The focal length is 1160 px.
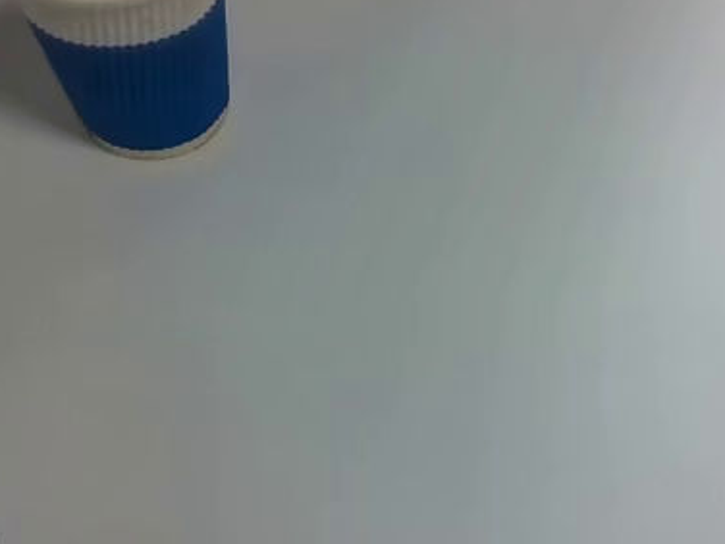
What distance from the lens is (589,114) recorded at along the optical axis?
1.596ft

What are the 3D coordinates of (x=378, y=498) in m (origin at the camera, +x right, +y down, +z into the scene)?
(0.005, 0.075, 0.385)

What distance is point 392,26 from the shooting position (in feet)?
1.699

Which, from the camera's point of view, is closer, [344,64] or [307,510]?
[307,510]

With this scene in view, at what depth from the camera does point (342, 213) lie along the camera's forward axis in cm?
45.7

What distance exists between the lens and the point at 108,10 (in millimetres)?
398

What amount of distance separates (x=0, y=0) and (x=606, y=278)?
0.291m

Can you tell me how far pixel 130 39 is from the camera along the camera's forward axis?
411mm

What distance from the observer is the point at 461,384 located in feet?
1.345

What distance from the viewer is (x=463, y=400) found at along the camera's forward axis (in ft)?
1.333

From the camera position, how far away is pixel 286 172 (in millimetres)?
469

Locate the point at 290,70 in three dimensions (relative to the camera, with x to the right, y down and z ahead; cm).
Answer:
(-3.1, -8.6, 50.3)

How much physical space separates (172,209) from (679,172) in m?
0.204

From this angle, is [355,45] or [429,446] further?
[355,45]

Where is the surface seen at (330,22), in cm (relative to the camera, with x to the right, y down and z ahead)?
(-1.4, -11.1, 52.0)

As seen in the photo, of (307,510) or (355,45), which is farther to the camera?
(355,45)

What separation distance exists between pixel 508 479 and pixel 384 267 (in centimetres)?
9.8

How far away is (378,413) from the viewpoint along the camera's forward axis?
404mm

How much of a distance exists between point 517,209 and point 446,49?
0.306 ft

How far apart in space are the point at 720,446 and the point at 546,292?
85mm

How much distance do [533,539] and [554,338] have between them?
0.079 meters
